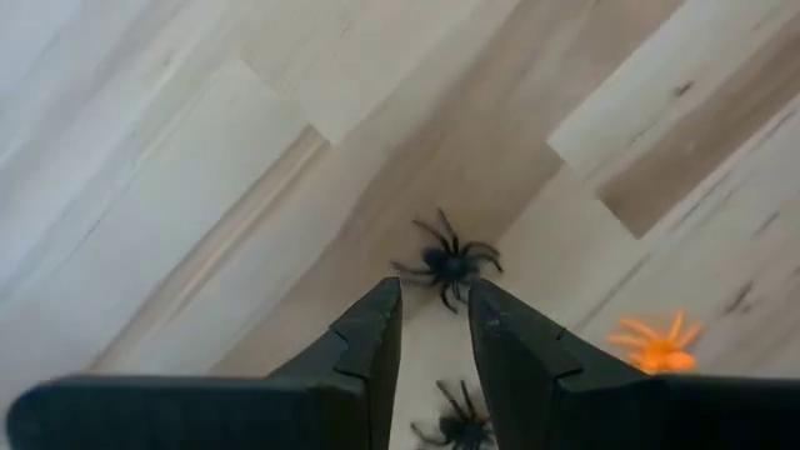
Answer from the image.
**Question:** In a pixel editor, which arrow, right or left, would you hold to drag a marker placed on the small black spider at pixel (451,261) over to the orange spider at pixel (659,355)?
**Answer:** Right

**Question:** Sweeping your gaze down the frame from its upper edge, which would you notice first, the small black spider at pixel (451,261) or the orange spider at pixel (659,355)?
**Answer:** The small black spider

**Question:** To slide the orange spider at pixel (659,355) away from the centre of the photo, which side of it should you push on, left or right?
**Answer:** Left

